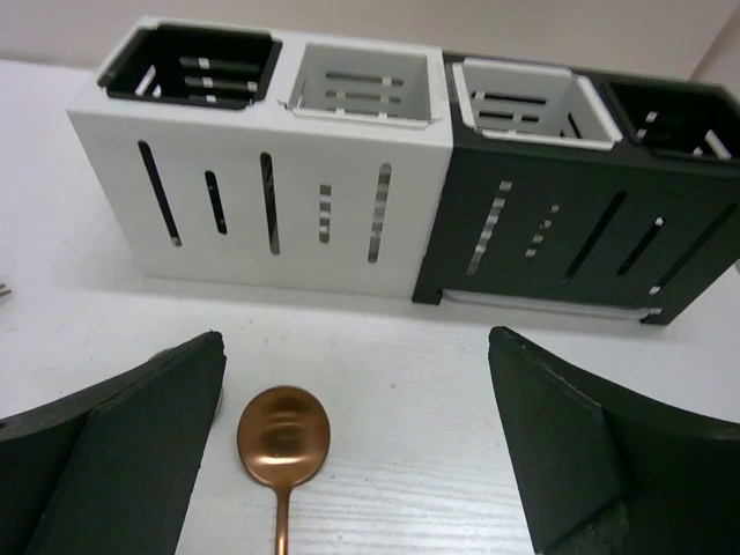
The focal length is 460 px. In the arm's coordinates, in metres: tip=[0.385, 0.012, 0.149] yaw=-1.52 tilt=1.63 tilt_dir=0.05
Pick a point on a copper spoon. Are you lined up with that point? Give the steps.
Copper spoon: pixel (283, 436)
Going straight down, the gripper lands at: (342, 480)
Offset right in the image ~ -0.032 m
Offset up in the image ~ 0.017 m
Image right, in the arm's axes = (cos(yaw), sin(yaw)) = (cos(-1.52), sin(-1.52)) = (0.051, -0.999)
Image up, in the arm's axes = (-sin(yaw), cos(yaw)) = (0.999, 0.051)
Move = offset right * image right + offset up * image up = -0.032 * (0.051, -0.999) + 0.017 * (0.999, 0.051) = (0.015, 0.033) m
Goal = tip + move = (0.385, 0.012) + (0.015, 0.033) = (0.400, 0.045) m
Distance to move = sqrt(0.015**2 + 0.033**2) = 0.036 m
Lined up (within 0.02 m)? 0.036 >= 0.02, so no
